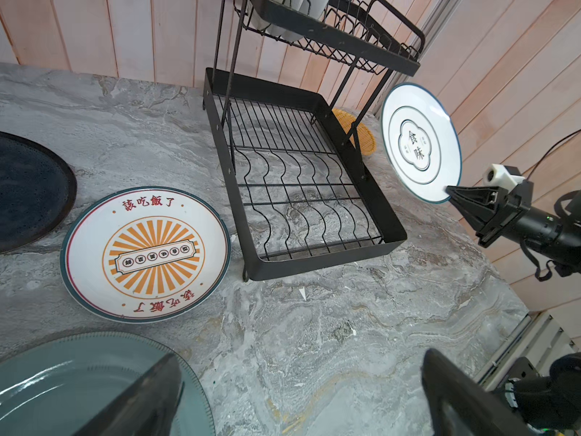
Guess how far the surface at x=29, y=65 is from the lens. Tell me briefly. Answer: 0.450 m from the camera.
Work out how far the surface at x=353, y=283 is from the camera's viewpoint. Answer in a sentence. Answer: The surface at x=353, y=283 sits about 0.410 m away.
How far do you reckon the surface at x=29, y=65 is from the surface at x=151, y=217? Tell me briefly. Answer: Somewhere around 0.374 m.
